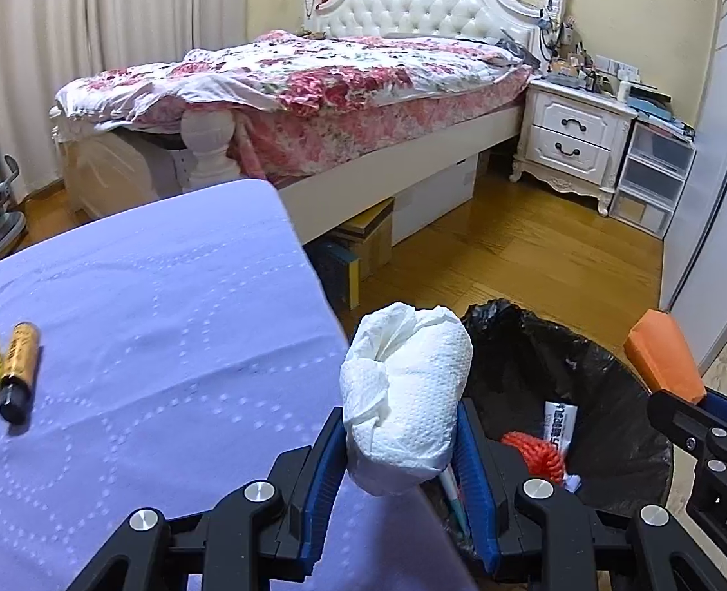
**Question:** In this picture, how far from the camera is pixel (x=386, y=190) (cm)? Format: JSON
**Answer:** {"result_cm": 110.5}

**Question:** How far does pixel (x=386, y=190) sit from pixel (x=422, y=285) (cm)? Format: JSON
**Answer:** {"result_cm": 31.0}

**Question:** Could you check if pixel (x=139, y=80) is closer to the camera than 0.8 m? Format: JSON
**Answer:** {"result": false}

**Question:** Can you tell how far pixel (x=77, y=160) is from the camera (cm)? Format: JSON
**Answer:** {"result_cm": 140.5}

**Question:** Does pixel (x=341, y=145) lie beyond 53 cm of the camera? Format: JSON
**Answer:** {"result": true}

